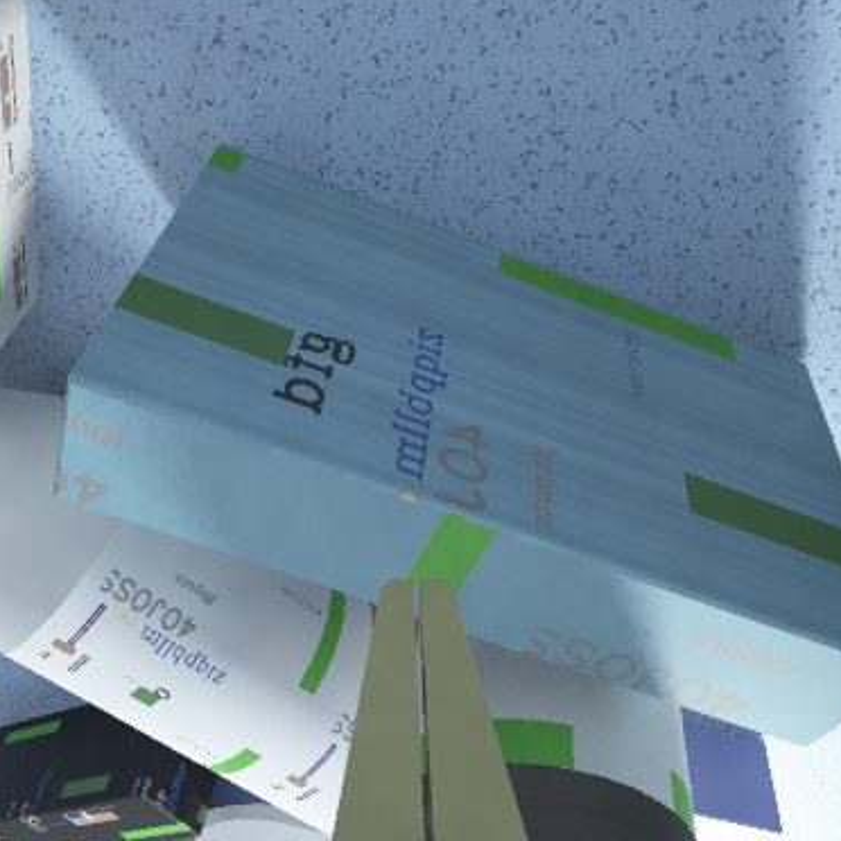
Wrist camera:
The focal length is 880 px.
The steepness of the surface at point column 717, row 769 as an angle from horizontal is 90°.
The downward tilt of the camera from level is 48°.
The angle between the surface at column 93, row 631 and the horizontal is 27°.
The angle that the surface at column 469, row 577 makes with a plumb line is 90°.
